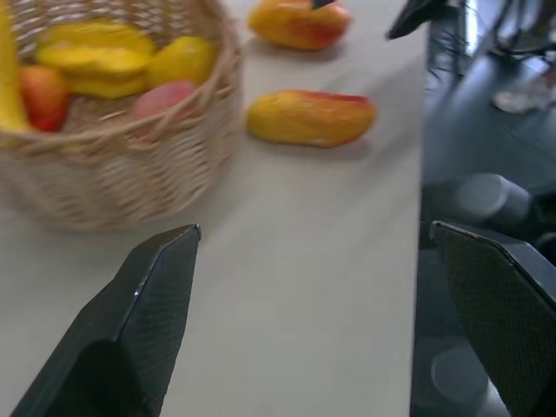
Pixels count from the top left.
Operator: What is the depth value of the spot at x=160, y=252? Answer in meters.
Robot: Around 0.073 meters.
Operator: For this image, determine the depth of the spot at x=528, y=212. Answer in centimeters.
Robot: Around 44.8 centimeters.
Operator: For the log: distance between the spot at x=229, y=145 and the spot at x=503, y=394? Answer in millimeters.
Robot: Around 239 millimeters.
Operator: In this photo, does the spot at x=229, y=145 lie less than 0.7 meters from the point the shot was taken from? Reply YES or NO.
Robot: YES.
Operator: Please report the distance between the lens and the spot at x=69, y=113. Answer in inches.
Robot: Around 11.9 inches.
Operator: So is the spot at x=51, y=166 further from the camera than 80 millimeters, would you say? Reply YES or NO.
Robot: YES.
